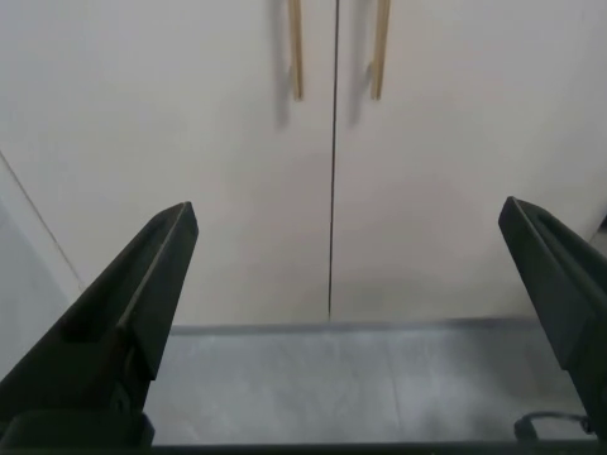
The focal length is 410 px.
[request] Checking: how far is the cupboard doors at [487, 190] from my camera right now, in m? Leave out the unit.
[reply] 0.533
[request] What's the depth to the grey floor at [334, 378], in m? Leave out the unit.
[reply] 0.754
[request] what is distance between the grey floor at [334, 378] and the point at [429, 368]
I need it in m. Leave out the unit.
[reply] 0.178
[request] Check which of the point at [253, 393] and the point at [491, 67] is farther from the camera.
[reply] point at [253, 393]
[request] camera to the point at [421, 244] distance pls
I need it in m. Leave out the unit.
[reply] 0.613
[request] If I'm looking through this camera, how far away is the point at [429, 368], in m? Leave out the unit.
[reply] 0.757
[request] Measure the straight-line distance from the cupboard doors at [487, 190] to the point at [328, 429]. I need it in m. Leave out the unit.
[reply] 0.473
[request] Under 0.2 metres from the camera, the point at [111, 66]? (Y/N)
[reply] N
